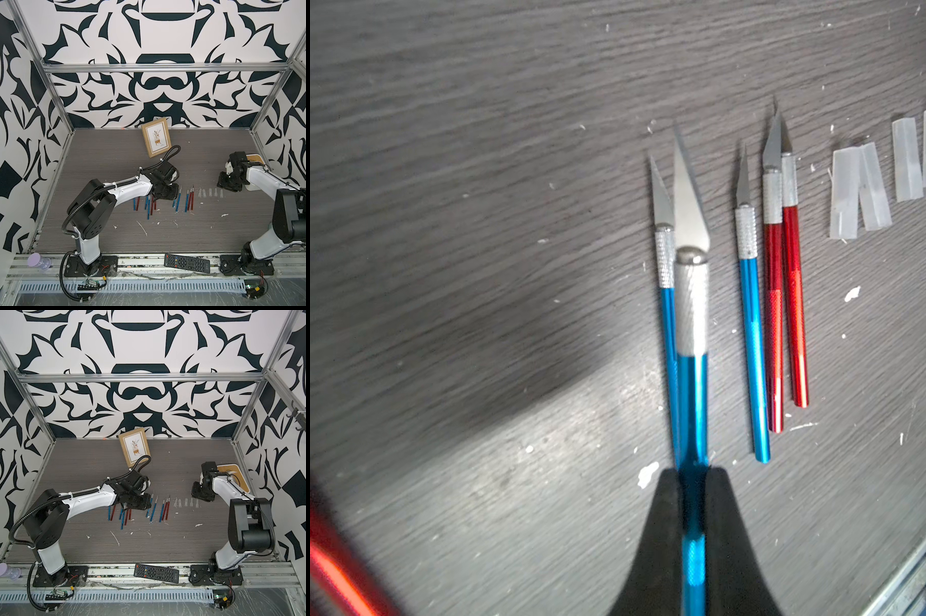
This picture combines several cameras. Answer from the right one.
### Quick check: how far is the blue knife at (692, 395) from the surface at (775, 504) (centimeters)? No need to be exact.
About 14 cm.

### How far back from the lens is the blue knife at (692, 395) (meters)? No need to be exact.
Close to 0.08 m.

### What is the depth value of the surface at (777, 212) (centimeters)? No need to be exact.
Depth: 14 cm.

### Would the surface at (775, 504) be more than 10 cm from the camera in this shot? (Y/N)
Y

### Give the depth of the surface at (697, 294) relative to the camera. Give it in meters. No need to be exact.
About 0.07 m.

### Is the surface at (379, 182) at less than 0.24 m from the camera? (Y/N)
Y

